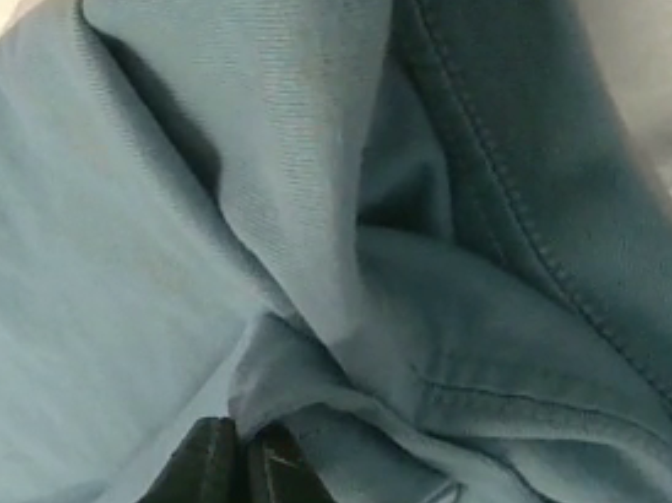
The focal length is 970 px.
Camera-to-pixel (11, 285) range? I need it in mm. Tell me briefly. -> Somewhere near 275 millimetres.
the camera and pixel (160, 28) less than 80 millimetres apart? -> No
Need depth of pixel (504, 334) from the camera. I need it in mm. Tell me briefly. -> That's 157 millimetres.
I'd like the distance from the camera to pixel (332, 276). I need it in mm. Tell me briefly. -> The camera is 150 millimetres from pixel (332, 276).
Is pixel (462, 111) in excess of 70 millimetres from the lens? -> Yes
How much distance separates the camera from pixel (136, 185)? I need it in mm. Tell me briefly. -> Depth: 204 millimetres.
